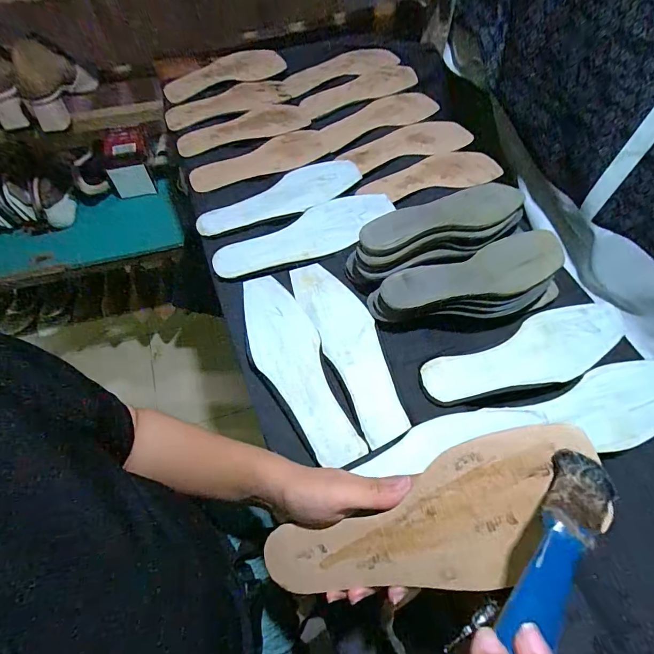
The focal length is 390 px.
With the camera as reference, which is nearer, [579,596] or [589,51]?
[579,596]

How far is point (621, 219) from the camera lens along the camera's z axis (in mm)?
626

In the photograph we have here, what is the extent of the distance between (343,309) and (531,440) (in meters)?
0.299

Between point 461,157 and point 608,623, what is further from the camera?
point 461,157

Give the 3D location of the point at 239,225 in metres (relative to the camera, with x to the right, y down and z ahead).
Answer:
(-0.132, -0.152, 0.584)

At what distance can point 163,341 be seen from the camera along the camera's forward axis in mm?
1474

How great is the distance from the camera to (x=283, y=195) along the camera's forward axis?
0.613 m

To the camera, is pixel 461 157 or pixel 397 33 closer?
pixel 461 157

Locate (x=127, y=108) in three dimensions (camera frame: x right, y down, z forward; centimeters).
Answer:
(-40.1, -43.8, 78.0)

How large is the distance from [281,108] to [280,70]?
134 millimetres

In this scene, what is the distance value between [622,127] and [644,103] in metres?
0.035

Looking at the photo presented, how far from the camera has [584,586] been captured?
375mm

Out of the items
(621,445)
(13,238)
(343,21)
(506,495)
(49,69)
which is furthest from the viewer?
(13,238)

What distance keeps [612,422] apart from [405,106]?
1.993 ft

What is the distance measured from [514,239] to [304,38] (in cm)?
70.5

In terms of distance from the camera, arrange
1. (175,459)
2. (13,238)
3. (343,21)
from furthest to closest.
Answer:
(13,238) → (343,21) → (175,459)

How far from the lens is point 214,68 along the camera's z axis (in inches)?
30.88

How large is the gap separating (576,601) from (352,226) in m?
0.501

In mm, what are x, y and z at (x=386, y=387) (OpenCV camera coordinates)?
(70, 72, 458)

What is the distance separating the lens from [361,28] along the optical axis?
0.875 m

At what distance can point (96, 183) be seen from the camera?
39.38 inches

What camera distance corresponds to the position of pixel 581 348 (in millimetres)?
482

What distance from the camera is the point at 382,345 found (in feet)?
1.565
